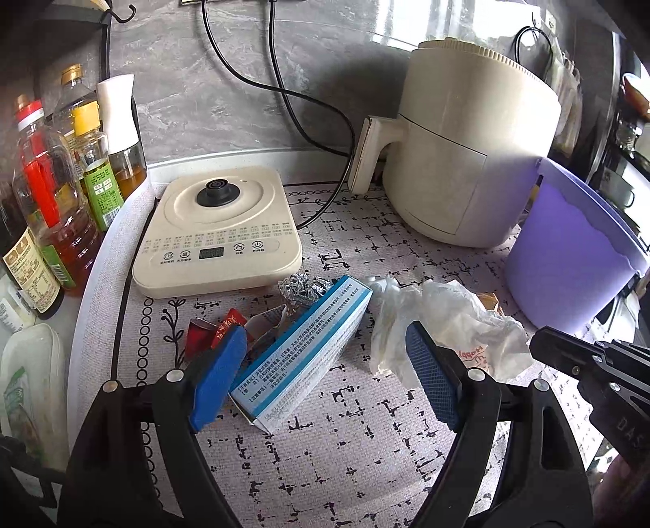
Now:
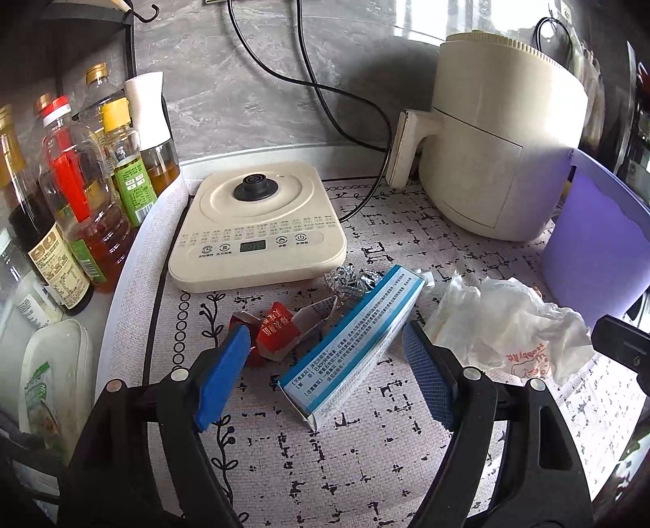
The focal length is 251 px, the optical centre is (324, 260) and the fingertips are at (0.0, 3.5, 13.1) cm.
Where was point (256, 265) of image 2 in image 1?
[214, 272]
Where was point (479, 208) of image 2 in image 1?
[440, 215]
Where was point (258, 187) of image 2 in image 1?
[220, 192]
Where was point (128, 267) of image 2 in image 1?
[95, 272]
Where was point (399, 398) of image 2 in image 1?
[351, 403]
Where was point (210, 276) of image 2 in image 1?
[170, 282]
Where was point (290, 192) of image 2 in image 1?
[251, 198]
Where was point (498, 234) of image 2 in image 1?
[459, 240]
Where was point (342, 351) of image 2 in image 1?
[285, 360]
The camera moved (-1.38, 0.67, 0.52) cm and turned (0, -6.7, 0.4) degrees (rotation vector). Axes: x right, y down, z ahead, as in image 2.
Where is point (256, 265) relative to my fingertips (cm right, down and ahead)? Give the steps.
In image 1: (214, 272)
Lens distortion: small
Corrected for the turn = (214, 272) rotated by (0, 6.7, -0.4) degrees = (248, 272)
Disparity in x = 248 - 256 = -8 px, too small to triangulate
Estimated depth ≈ 20.4 cm
Right of the camera = (x - centre x) * depth / focal length = (256 - 324) * 20.4 / 251 = -5.5 cm
Down from the camera = (y - centre y) * depth / focal length = (265 - 260) * 20.4 / 251 = 0.4 cm
From the fingertips = (right, down, depth) - fingertips = (-5.5, 0.4, 20.4) - (0.0, 3.5, 13.1) = (-5.5, -3.1, 7.3) cm
Would closing now pinch that exact spot? no
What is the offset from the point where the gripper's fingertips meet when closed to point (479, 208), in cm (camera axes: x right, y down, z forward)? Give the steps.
In image 1: (440, 215)
Lens distortion: too large to triangulate
Estimated depth ≈ 25.3 cm
Right of the camera ≈ 18.5 cm
Down from the camera ≈ -6.2 cm
From the fingertips = (right, down, depth) - fingertips = (18.5, -6.2, 25.3) - (0.0, 3.5, 13.1) = (18.5, -9.7, 12.2) cm
Would closing now pinch that exact spot? no
